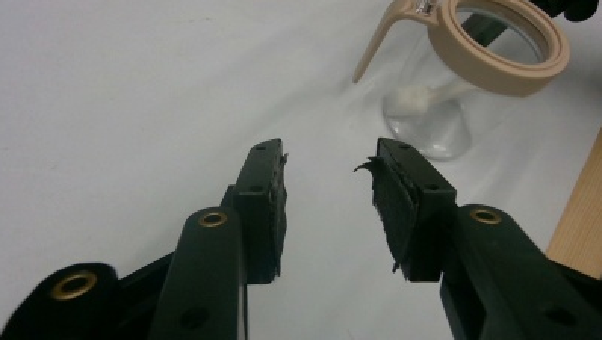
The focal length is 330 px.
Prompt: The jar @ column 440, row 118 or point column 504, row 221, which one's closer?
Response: Point column 504, row 221.

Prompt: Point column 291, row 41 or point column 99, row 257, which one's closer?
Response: Point column 99, row 257.

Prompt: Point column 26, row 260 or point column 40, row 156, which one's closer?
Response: Point column 26, row 260.

